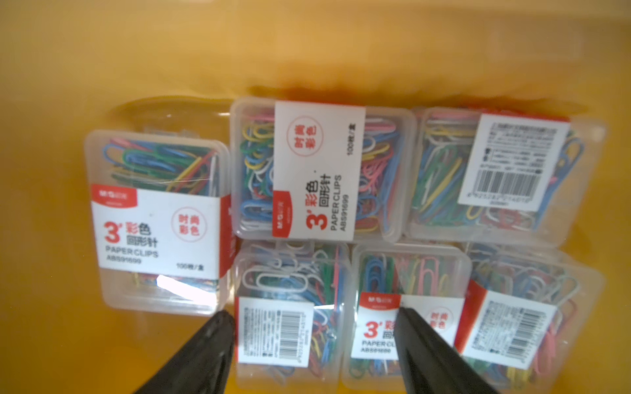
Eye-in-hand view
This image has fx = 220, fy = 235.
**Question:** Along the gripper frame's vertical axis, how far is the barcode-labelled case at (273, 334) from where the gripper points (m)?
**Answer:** 0.004 down

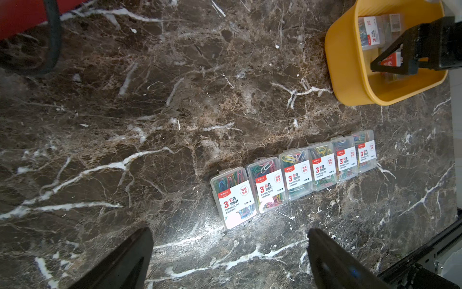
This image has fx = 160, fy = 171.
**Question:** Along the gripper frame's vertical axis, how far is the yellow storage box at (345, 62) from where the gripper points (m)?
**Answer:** 0.080 up

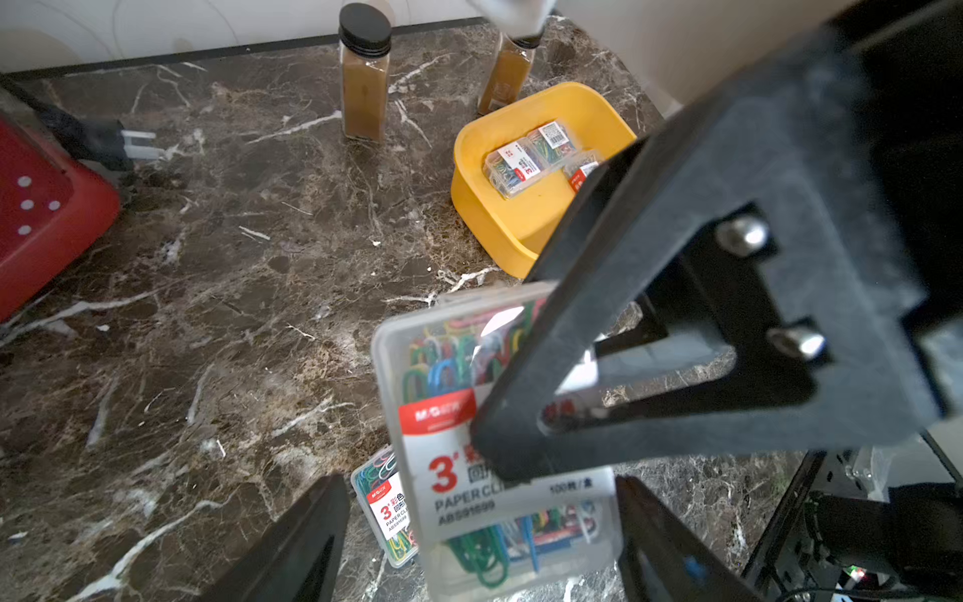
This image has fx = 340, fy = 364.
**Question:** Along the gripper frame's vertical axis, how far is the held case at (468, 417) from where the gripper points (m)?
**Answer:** 0.032 up

